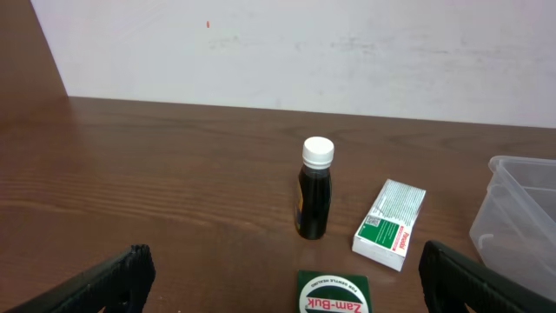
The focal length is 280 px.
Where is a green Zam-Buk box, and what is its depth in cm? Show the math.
Position in the image: (331, 292)
Edges: (298, 291), (368, 291)
Size in pixels = 368 - 298 = 70 px
Actual size ≈ 6.1 cm
Depth = focal length * actual size / size in pixels = 280 * 6.1 / 70 = 24.4 cm
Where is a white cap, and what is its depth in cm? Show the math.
Position in the image: (317, 146)
Edges: (318, 136), (318, 169)
Size in pixels = 169 - 136 = 33 px
Actual size ≈ 3.1 cm
Depth = focal length * actual size / size in pixels = 280 * 3.1 / 33 = 26.3 cm
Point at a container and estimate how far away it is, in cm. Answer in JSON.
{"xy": [512, 234], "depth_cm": 25.2}
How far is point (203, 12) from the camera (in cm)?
52.7
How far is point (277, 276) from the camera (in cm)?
27.5
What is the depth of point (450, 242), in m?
0.316
